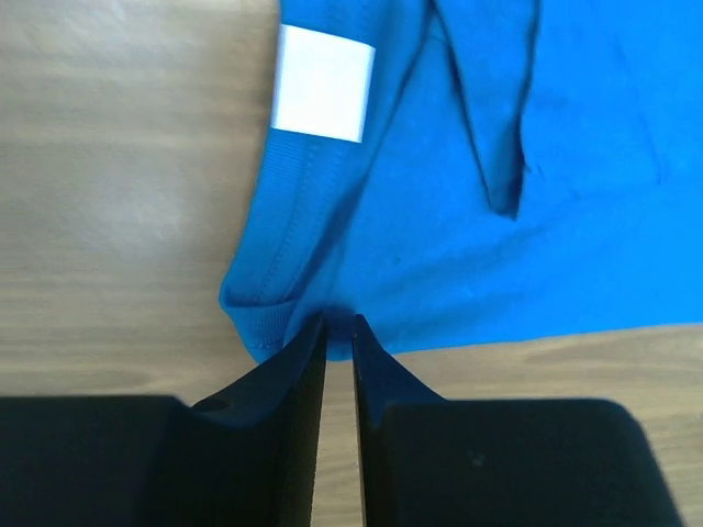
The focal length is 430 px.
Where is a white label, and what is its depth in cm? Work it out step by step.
Location: (323, 70)
Edges: (313, 134), (328, 34)
Size in the image = √((328 - 313)² + (134 - 34)²) = 101 px
Real size ≈ 2.5 cm
Depth = focal length × real size / size in the image = 430 × 2.5 / 101 = 10.6 cm
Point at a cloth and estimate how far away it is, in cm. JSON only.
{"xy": [516, 200], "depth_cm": 14.0}
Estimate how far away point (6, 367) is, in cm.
14.0
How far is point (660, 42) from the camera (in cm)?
12.4
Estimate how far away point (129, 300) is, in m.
0.138
